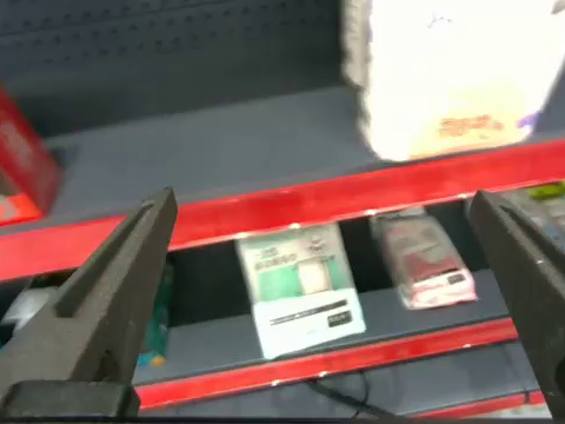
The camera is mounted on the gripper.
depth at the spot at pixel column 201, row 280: 71.2 cm
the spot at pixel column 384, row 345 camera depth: 61.5 cm
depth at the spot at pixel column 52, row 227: 32.8 cm
